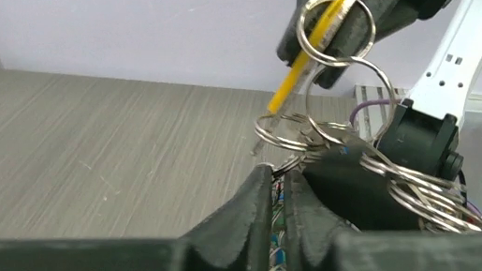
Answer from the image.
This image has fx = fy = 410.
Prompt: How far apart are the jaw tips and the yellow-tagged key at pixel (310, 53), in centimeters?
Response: 6cm.

